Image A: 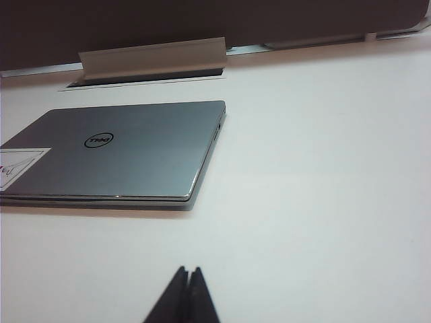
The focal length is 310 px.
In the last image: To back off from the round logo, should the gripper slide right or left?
Right.
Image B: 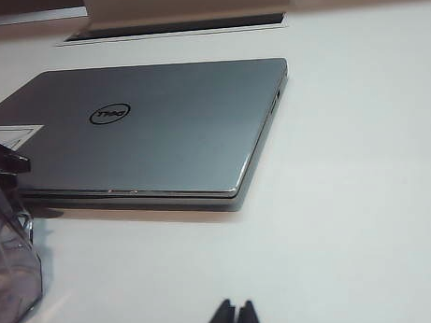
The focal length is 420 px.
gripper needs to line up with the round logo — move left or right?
Left.
